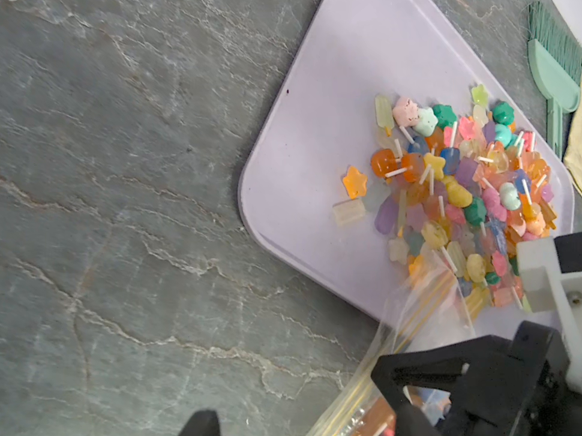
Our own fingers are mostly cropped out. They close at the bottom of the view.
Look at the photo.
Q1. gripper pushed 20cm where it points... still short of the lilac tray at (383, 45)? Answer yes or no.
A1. Yes

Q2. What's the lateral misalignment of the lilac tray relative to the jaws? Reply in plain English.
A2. The sideways correction needed to align the end effector with the lilac tray is 7.2cm right.

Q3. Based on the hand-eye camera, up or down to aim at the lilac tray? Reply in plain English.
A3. To point straight at the lilac tray, the robot's hand shifts in its camera picture up.

